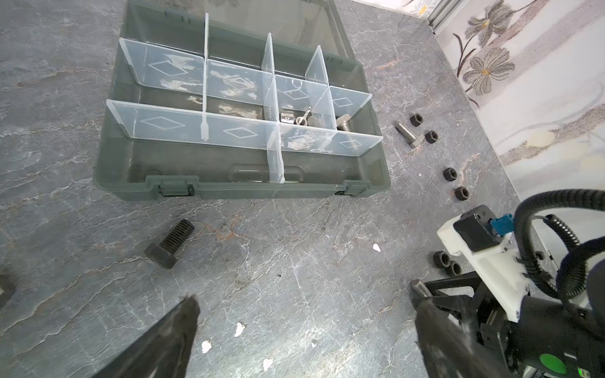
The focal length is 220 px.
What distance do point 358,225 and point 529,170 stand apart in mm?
531

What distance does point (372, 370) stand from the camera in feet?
0.81

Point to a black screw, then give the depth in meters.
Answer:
[170, 244], 0.200 meters

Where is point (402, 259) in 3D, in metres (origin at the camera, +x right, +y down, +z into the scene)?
(0.141, 0.093, 0.309)

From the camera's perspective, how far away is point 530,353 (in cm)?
18.9

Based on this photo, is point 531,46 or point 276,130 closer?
point 276,130

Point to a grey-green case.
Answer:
[244,191]

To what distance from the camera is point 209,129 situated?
228mm

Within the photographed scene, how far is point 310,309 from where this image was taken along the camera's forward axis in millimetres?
244

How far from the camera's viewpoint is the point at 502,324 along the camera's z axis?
0.633ft

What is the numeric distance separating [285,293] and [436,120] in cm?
43.8

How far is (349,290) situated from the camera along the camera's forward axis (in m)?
0.27

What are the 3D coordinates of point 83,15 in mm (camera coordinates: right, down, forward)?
(-252, -187, 253)

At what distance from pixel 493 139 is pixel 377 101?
412 millimetres

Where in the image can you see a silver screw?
(343,122)

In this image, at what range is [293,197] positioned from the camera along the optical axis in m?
0.28

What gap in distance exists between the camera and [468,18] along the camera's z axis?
1.893 feet

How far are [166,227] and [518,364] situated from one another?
352mm

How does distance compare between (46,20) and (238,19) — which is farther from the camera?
(238,19)

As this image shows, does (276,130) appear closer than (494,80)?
Yes
